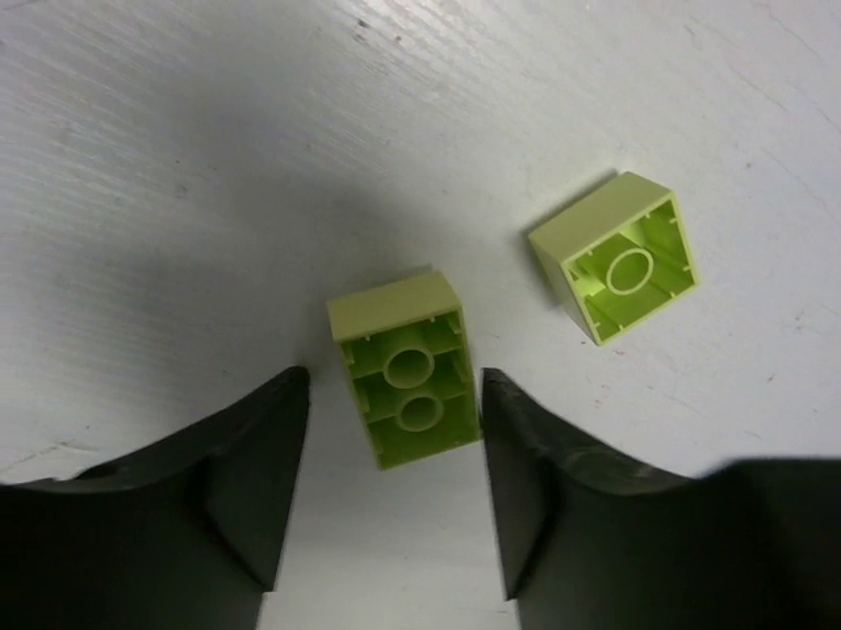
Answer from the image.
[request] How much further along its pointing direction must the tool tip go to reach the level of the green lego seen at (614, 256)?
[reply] 0.014 meters
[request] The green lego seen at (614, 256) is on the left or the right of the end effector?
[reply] right
